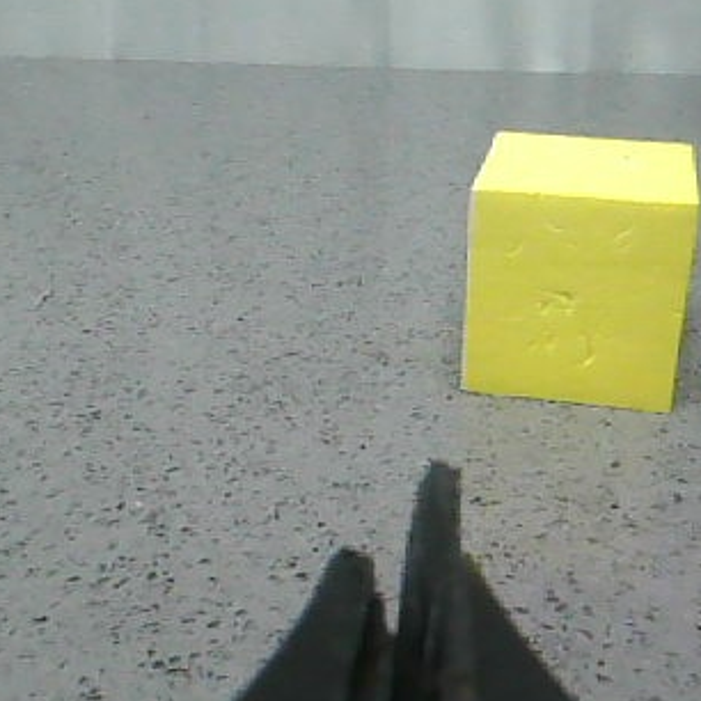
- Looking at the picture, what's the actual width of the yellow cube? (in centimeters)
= 5.9
